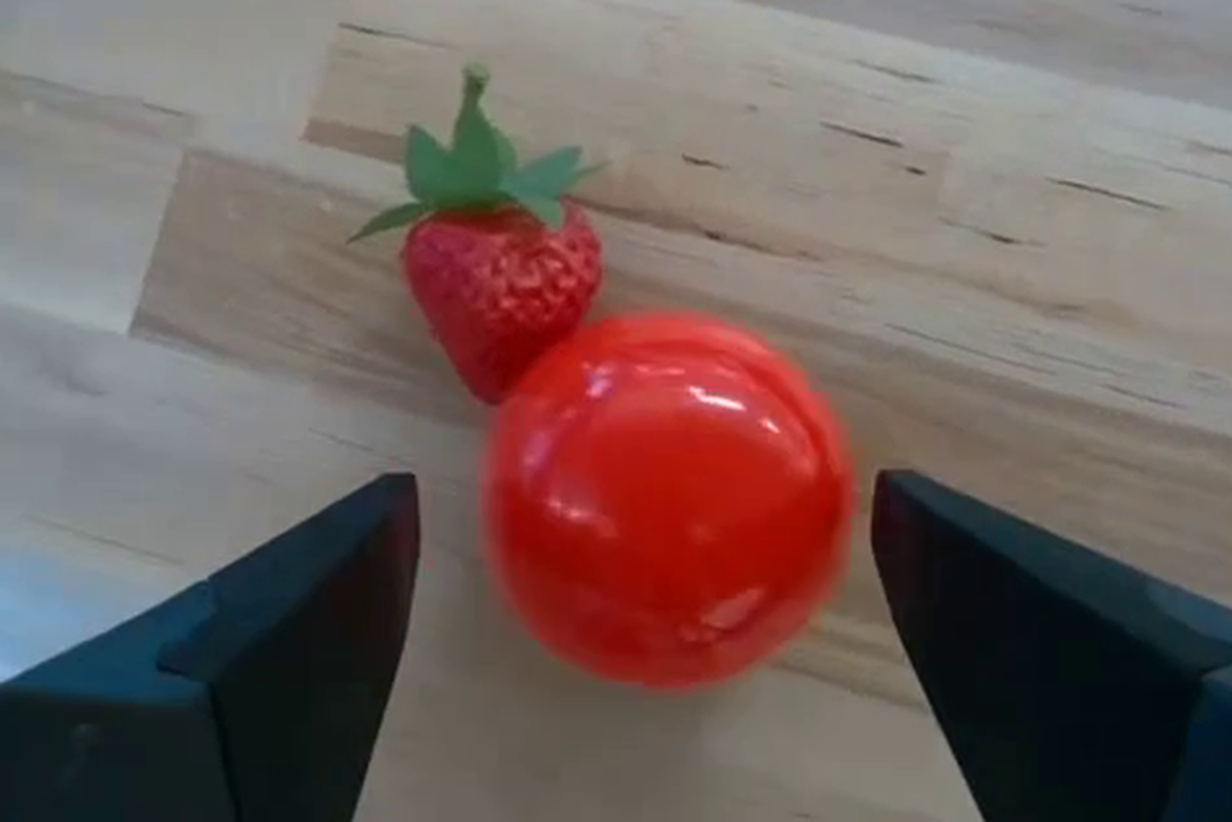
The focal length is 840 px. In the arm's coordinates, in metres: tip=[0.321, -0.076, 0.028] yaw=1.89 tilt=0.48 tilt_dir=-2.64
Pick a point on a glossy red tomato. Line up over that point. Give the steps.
Glossy red tomato: pixel (667, 499)
Spot straight below the gripper: (658, 506)
Gap right in the picture ≈ 0.002 m
Gap up in the picture ≈ 0.002 m
Picture right, in the arm's axes = (cos(yaw), sin(yaw)) = (cos(1.89), sin(1.89)) = (-0.314, 0.949)
Picture up, in the arm's axes = (-sin(yaw), cos(yaw)) = (-0.949, -0.314)
Move = gap right × picture right + gap up × picture up = 0.002 × (-0.314, 0.949) + 0.002 × (-0.949, -0.314) = (-0.003, 0.001) m
Goal = tip + move = (0.321, -0.076) + (-0.003, 0.001) = (0.318, -0.075) m
Distance to move = √((-0.003)² + 0.001²) = 0.003 m
Lined up before the move (within 0.02 m)? 0.003 < 0.02, so yes
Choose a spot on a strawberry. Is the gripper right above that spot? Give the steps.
Strawberry: pixel (501, 283)
Spot straight below the gripper: (658, 506)
Gap right in the picture ≈ -0.022 m
Gap up in the picture ≈ 0.032 m
Picture right, in the arm's axes = (cos(yaw), sin(yaw)) = (cos(1.89), sin(1.89)) = (-0.314, 0.949)
Picture up, in the arm's axes = (-sin(yaw), cos(yaw)) = (-0.949, -0.314)
Move = gap right × picture right + gap up × picture up = -0.022 × (-0.314, 0.949) + 0.032 × (-0.949, -0.314) = (-0.023, -0.031) m
Goal = tip + move = (0.321, -0.076) + (-0.023, -0.031) = (0.298, -0.107) m
Distance to move = √((-0.023)² + (-0.031)²) = 0.039 m
Lined up (within 0.02 m)? 0.039 ≥ 0.02, so no
